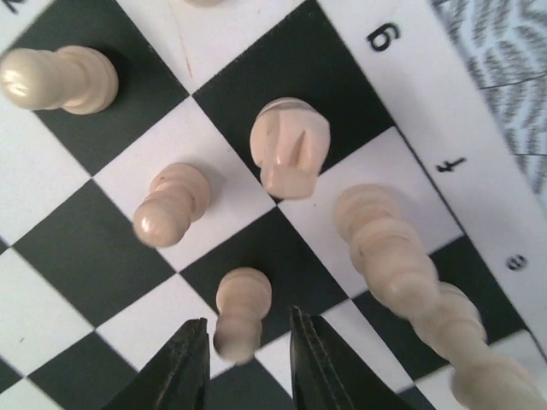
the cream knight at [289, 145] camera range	5.9cm
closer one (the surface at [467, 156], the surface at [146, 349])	The surface at [467, 156]
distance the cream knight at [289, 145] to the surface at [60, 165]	7.4cm
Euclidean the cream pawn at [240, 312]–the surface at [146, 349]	4.8cm
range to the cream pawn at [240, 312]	9.2cm
